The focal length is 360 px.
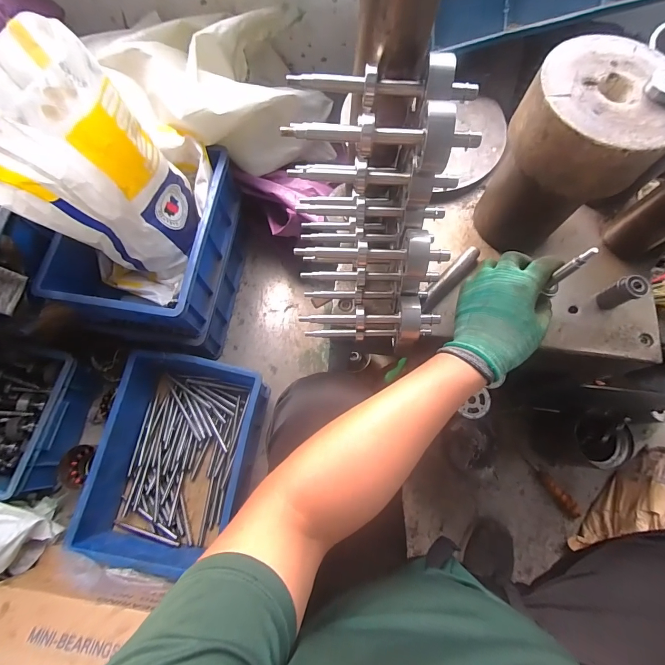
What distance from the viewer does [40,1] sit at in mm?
811

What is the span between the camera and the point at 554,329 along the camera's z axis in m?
0.51

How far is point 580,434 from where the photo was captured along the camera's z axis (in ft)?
2.54

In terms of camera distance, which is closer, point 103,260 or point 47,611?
point 47,611

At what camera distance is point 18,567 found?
65.6 cm

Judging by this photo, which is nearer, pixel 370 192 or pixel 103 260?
pixel 370 192

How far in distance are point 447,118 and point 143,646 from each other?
0.41m

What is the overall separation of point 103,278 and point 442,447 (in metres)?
0.88

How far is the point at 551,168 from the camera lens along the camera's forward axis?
1.221 ft

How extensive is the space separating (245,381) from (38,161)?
1.648ft

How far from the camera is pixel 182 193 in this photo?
0.75 meters

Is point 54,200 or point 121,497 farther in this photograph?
point 121,497

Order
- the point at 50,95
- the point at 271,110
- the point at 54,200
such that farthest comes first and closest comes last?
the point at 271,110 > the point at 54,200 > the point at 50,95

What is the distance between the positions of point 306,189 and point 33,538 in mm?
900

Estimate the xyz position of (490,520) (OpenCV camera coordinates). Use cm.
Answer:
(35.6, 42.2, 80.9)

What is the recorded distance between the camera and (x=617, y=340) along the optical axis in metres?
0.50

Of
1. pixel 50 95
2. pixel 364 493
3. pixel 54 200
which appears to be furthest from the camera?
pixel 54 200

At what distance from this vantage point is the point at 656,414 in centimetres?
84.6

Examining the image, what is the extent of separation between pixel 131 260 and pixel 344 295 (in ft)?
1.70

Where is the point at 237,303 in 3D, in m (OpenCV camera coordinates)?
(-0.260, -0.079, 0.985)

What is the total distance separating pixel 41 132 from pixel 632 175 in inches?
27.89

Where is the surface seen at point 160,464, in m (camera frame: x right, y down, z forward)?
(-0.397, 0.304, 0.829)

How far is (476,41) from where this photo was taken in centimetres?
55.7
